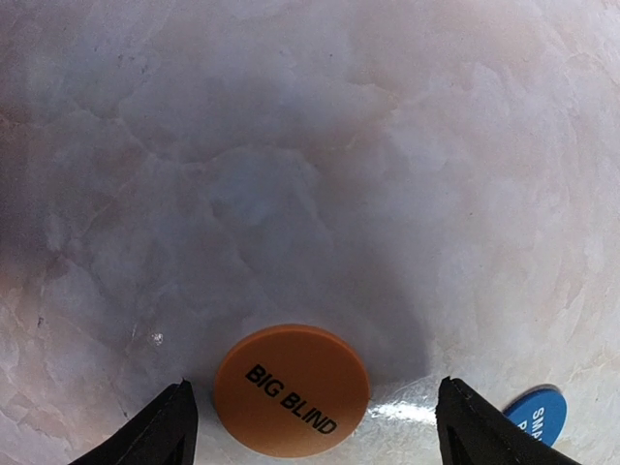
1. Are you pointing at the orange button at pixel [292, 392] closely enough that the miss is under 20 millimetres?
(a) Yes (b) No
(a) Yes
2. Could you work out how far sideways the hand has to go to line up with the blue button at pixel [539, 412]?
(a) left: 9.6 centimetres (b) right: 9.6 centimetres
(b) right: 9.6 centimetres
